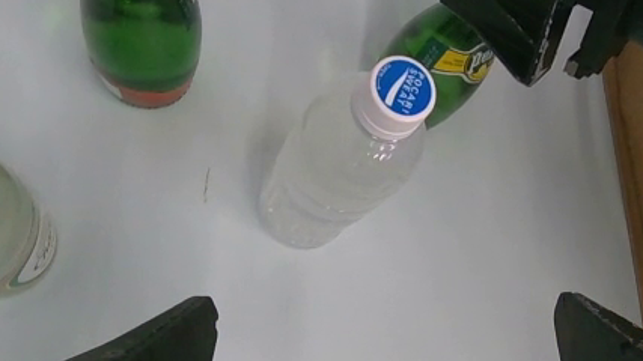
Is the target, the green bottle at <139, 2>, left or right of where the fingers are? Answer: Going by the photo, left.
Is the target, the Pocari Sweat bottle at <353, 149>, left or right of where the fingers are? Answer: Going by the photo, left.
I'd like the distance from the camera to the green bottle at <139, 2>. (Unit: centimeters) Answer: The depth is 29.6 centimetres.
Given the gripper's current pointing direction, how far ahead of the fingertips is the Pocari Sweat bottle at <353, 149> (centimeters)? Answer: Roughly 11.8 centimetres.
